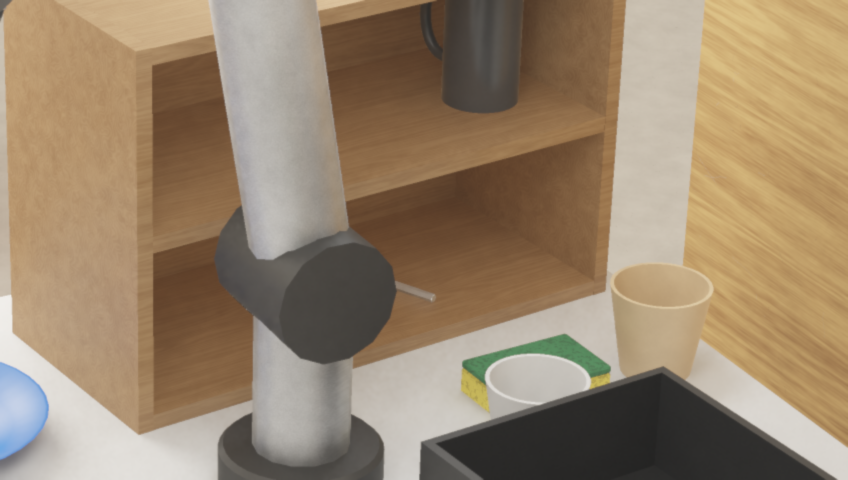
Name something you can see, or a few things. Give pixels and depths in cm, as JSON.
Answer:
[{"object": "cup", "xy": [659, 316], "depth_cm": 233.2}]

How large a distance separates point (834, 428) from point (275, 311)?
31.14 inches

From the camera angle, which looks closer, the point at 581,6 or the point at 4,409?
the point at 4,409

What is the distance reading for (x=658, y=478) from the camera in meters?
2.231

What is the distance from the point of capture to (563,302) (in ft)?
8.192

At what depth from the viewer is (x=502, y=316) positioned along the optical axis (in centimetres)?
245.9

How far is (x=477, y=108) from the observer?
2438 mm

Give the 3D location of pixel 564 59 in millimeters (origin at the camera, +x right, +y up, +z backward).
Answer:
(119, 153, -2471)

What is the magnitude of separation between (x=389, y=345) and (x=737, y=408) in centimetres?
28.9

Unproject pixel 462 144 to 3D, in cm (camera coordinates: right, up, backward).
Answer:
(3.1, 7.8, -238.0)

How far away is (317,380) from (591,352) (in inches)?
12.20

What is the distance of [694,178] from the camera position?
2818mm

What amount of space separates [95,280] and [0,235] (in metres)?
2.262

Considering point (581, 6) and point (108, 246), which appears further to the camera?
point (581, 6)

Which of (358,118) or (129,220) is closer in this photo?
(129,220)

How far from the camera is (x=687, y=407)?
7.207 ft

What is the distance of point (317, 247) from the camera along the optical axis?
2.075 m

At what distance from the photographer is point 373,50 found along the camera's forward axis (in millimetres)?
2531
